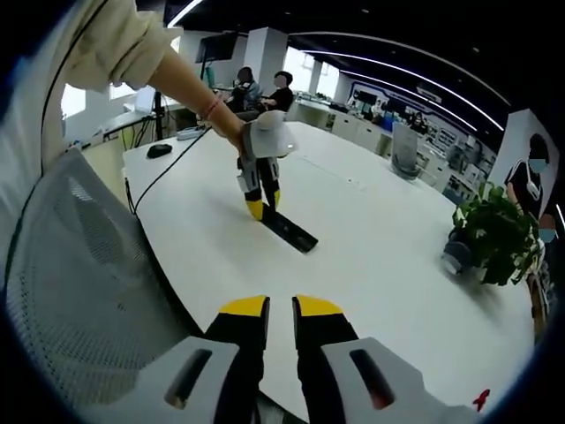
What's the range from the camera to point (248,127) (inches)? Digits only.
11

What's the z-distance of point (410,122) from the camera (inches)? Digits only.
141

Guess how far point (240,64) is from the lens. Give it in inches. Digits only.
125

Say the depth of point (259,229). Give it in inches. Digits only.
14

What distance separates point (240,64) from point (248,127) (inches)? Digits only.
175

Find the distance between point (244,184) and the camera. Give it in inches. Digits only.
13

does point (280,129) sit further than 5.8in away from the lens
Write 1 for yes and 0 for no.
1

